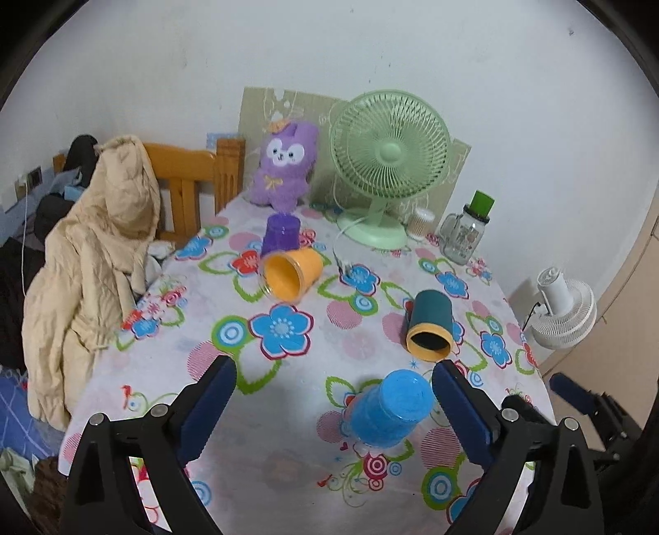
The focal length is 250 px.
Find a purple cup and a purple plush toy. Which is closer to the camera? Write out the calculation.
Purple cup: at (281, 231), depth ~ 37.1 cm
Purple plush toy: at (283, 165), depth ~ 51.1 cm
Comparison: 37.1 < 51.1
Answer: purple cup
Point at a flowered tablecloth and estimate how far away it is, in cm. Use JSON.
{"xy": [164, 370], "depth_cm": 23.6}
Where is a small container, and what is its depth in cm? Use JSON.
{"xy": [420, 222], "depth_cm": 59.5}
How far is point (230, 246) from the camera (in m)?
0.434
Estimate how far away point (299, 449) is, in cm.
21.6
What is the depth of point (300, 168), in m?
0.523
